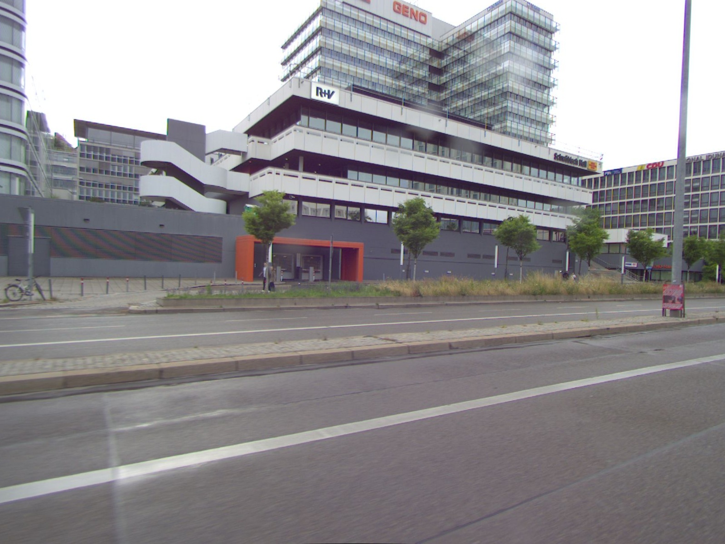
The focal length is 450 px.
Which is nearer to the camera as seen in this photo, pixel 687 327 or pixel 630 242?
pixel 687 327

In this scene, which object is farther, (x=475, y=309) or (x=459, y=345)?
(x=475, y=309)

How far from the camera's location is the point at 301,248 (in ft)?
143

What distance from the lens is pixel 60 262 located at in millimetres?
33015

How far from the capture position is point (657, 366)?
24.5 feet

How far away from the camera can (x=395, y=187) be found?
156 feet

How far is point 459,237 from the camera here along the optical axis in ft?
180

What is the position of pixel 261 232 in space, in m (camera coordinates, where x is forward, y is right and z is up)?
(21.82, -4.97, 1.87)

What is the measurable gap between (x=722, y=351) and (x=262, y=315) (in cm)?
1259

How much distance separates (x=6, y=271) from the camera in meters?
31.3

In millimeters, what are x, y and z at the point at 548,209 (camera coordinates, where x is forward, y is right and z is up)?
(62119, 25835, 8314)

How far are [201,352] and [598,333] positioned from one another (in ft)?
33.2

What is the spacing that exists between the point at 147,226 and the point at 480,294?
2666 cm

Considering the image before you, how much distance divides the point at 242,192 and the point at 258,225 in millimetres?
25380

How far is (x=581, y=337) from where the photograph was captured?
36.6ft

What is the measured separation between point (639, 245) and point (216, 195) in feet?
143

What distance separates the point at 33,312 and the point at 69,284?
11.7m

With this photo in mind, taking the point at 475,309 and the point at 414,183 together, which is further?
the point at 414,183

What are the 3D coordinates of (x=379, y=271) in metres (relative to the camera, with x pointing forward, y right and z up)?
(48.60, 1.82, 0.06)

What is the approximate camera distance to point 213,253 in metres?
39.0

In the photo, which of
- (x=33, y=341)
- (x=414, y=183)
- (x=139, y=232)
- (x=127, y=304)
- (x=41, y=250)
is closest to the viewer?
(x=33, y=341)

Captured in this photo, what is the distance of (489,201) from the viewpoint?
55.6 m

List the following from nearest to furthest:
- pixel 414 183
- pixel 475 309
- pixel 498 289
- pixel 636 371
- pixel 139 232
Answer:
pixel 636 371
pixel 475 309
pixel 498 289
pixel 139 232
pixel 414 183
